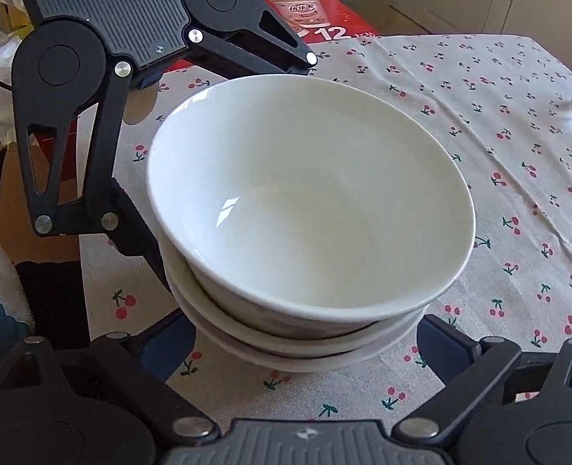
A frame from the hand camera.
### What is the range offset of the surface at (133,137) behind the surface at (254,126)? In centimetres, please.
12.3 cm.

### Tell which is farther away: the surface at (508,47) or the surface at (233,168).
The surface at (508,47).

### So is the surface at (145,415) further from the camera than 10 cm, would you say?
Nope.

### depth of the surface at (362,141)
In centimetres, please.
14.6 cm.

